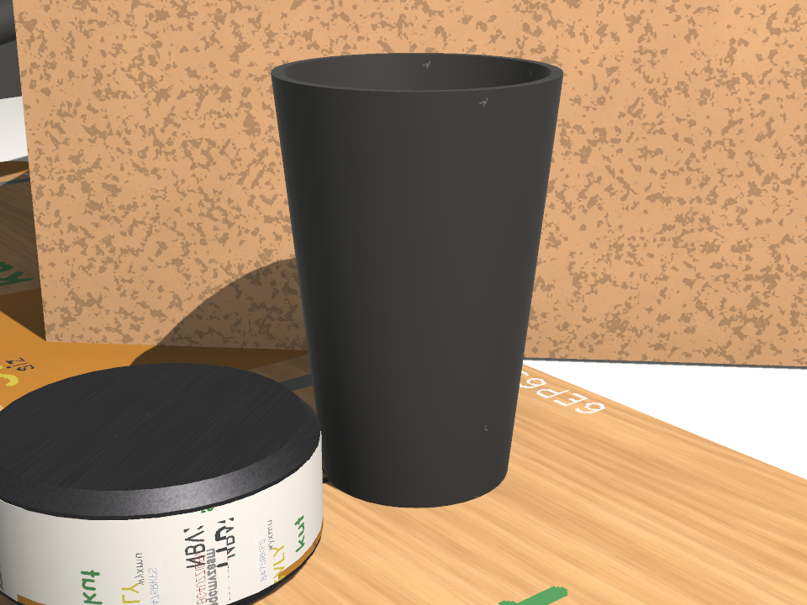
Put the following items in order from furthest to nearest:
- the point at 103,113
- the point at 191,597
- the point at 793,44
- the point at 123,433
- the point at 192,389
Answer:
the point at 103,113 → the point at 793,44 → the point at 192,389 → the point at 123,433 → the point at 191,597

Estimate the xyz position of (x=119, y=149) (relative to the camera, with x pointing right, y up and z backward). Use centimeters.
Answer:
(-10.0, 5.4, -43.0)

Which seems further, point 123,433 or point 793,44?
point 793,44

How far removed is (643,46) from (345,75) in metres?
0.111

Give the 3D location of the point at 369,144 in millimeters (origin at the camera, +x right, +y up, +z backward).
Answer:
(-8, 38, -291)

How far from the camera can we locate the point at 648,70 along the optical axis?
0.404 meters

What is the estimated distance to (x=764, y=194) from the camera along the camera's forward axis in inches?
16.27

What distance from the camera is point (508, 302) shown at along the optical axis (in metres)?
0.317

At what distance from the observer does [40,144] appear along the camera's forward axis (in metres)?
0.432

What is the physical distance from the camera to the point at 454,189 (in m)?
0.295

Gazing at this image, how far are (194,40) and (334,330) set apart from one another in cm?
14.6

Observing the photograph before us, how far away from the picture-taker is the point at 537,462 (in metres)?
0.358

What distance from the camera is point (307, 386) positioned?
1.355 feet

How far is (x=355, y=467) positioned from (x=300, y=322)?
0.120 meters

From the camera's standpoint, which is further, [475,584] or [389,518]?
[389,518]

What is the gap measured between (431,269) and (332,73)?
7.6cm

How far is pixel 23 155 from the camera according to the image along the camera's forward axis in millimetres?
793

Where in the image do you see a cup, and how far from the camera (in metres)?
(416, 259), 0.301 metres
